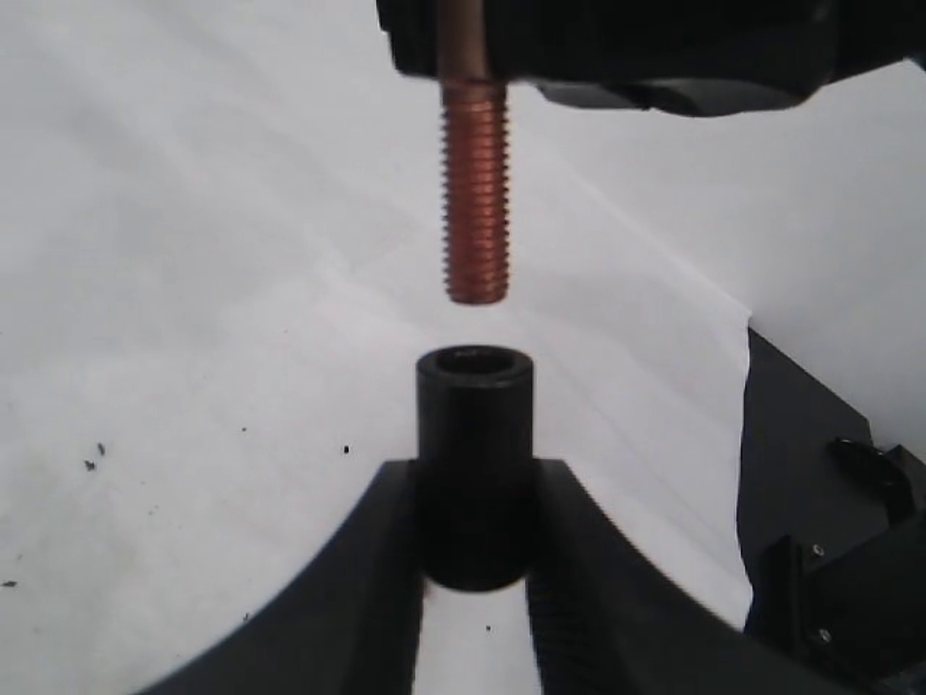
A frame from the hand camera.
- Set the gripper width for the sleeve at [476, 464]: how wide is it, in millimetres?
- The true width of the sleeve at [476, 464] is 18 millimetres.
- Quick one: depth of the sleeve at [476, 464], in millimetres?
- The sleeve at [476, 464] sits 104 millimetres from the camera.
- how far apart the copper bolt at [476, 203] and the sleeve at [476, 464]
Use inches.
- The Euclidean distance from the copper bolt at [476, 203] to the sleeve at [476, 464] measures 1.5 inches.
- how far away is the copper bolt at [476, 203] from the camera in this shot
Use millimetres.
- The depth of the copper bolt at [476, 203] is 101 millimetres.
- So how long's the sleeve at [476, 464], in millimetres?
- The longest side of the sleeve at [476, 464] is approximately 38 millimetres.
